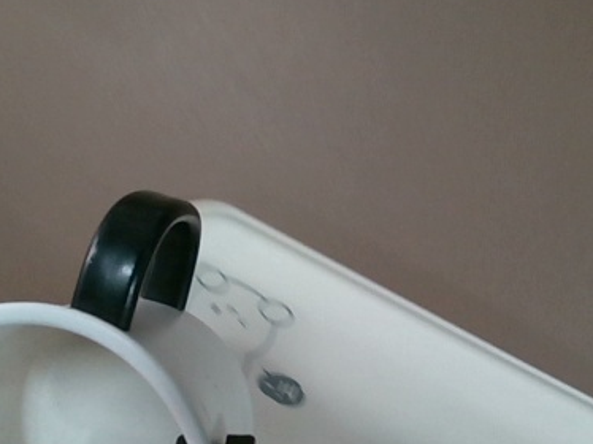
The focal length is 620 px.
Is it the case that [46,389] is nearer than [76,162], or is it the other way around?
[46,389]

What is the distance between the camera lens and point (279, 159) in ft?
1.133

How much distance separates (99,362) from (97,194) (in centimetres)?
17.3

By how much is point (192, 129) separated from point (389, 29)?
0.122 meters

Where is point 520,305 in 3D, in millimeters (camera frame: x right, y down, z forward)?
(127, 48, 357)

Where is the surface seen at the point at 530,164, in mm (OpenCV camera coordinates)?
(131, -32, 355)

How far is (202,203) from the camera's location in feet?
1.120

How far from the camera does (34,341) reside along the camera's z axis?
0.561 ft

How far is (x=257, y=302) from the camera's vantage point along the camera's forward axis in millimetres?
346

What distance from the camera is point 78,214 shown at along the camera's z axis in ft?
1.111

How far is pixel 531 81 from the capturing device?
0.353m

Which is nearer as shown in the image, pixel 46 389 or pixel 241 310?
pixel 46 389

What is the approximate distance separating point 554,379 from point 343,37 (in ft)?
0.750

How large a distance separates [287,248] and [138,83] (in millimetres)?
124

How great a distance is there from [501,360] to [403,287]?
7.1 centimetres

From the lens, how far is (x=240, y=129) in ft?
1.127

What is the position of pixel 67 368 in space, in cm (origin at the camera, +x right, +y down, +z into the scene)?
(-7.1, 4.5, 18.4)

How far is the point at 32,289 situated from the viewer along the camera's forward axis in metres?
0.338

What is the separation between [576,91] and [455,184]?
3.35 inches

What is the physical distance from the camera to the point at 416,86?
349 mm
